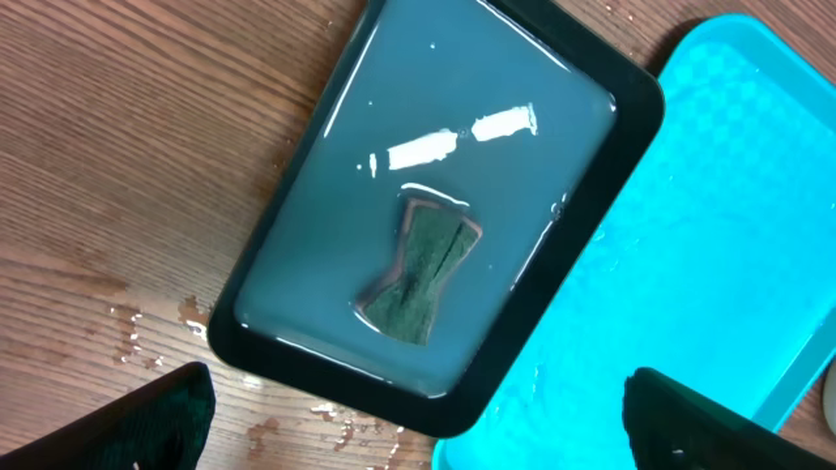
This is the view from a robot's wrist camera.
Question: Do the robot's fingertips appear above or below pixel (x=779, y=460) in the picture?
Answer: above

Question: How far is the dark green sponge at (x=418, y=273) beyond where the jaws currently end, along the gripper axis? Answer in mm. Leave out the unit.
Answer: 162

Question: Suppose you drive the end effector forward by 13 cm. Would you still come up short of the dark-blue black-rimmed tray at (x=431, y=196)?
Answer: yes

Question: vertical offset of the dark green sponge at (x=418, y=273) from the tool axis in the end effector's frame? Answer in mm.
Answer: down 68

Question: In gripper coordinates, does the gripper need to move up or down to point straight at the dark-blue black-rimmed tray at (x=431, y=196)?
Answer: down

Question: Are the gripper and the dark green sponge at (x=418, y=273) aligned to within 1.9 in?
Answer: no

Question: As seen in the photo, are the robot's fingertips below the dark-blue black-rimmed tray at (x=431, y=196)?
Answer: yes

